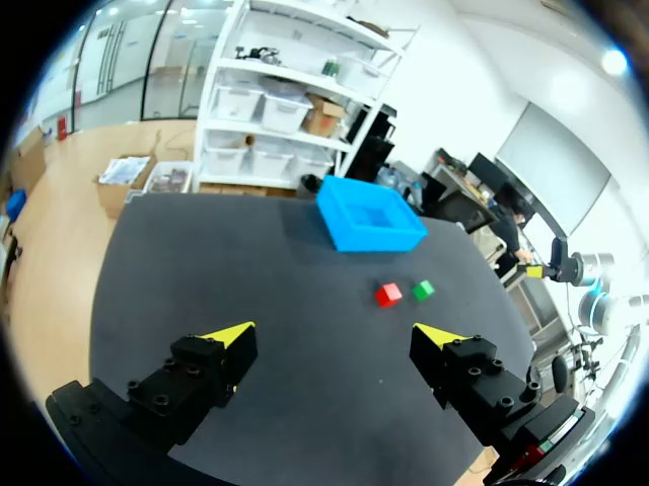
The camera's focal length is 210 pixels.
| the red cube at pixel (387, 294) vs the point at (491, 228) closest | The red cube at pixel (387, 294). |
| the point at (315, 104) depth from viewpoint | 1219 mm. |
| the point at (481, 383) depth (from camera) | 41 mm. |
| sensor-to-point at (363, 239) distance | 408 mm. |
